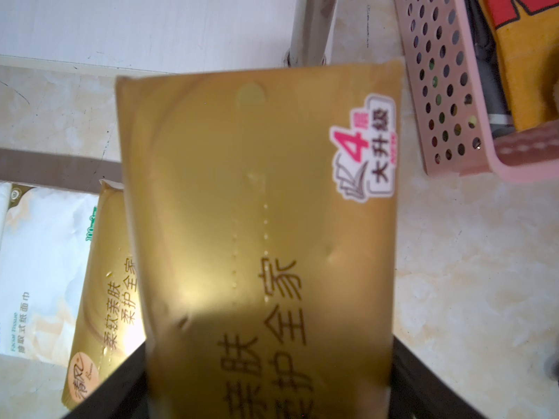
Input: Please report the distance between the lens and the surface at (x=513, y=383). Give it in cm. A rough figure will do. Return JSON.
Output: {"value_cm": 24}
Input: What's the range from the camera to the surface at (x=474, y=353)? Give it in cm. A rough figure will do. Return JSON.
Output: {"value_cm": 24}
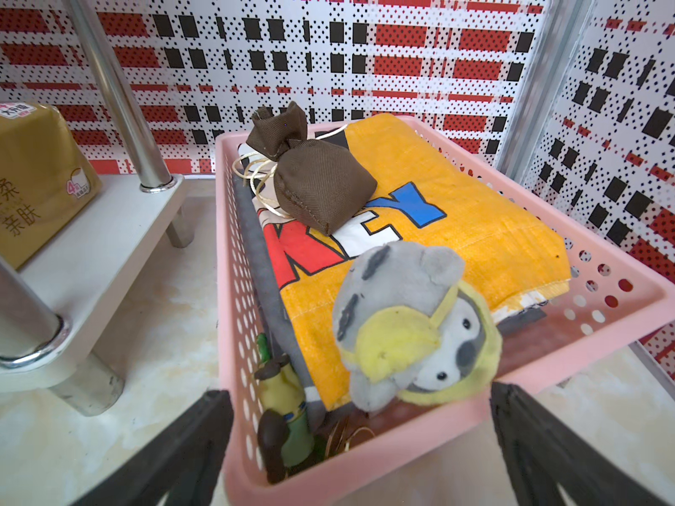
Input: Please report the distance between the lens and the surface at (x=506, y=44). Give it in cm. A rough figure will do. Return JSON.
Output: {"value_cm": 37}
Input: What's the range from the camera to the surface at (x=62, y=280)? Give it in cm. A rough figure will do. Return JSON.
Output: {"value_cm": 20}
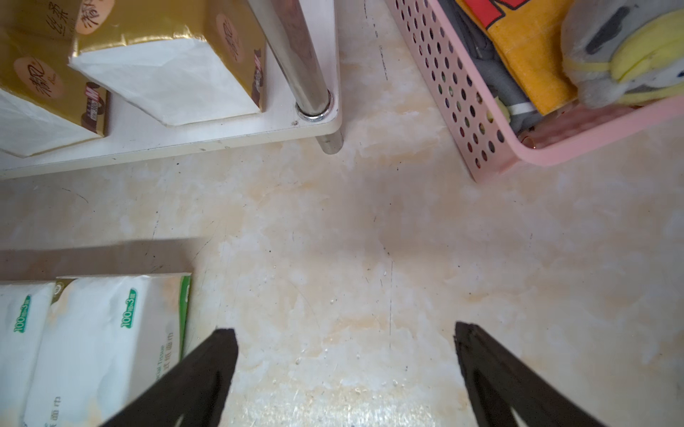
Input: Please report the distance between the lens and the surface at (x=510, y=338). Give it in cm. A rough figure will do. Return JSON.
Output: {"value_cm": 20}
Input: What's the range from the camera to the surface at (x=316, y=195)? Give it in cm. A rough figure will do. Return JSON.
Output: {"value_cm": 25}
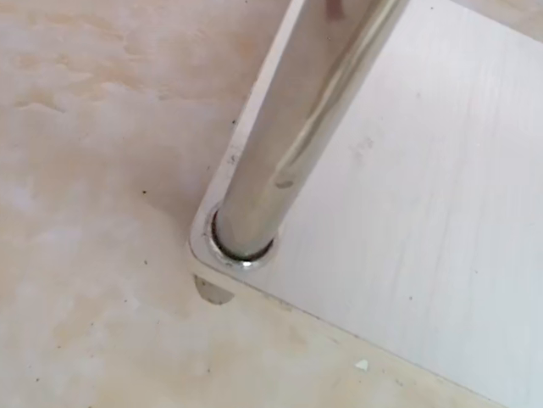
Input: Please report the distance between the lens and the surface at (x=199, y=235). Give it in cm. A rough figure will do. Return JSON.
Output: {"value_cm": 24}
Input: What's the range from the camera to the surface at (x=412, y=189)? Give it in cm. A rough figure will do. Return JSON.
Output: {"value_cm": 27}
